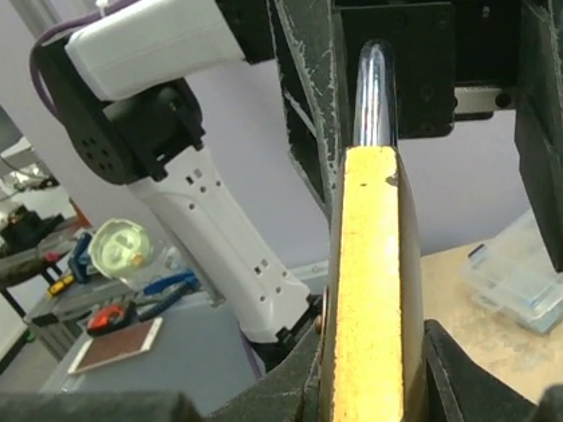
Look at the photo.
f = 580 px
Compute the norm of the vector from the surface at x=154, y=344 to the surface at x=16, y=208. Round it.
39 in
Depth to the surface at x=452, y=176, please. Round it.
31 in
what is distance of the surface at x=93, y=386 to the camera
Round it.
37 in
